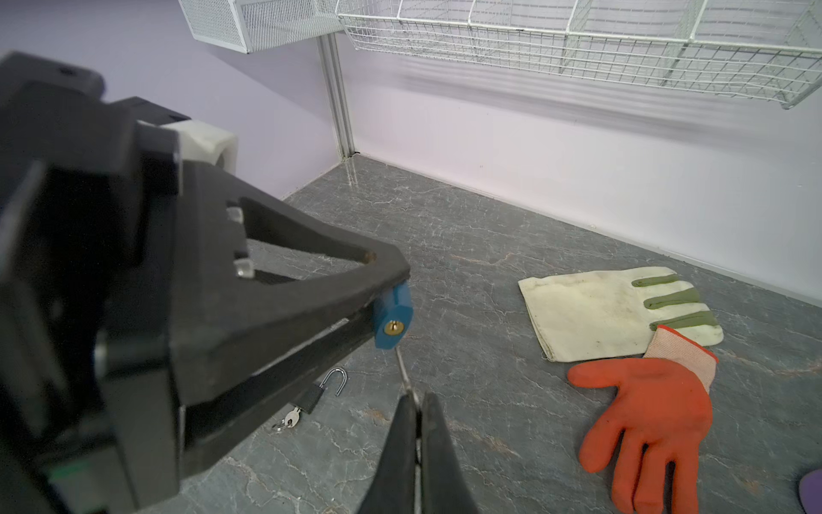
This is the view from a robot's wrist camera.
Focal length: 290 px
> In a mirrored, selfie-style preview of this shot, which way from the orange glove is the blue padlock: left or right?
right
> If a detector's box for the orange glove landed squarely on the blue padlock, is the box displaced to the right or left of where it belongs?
left
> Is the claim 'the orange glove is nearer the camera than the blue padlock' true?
no
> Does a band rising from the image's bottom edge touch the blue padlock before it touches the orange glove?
no
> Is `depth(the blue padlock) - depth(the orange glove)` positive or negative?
negative
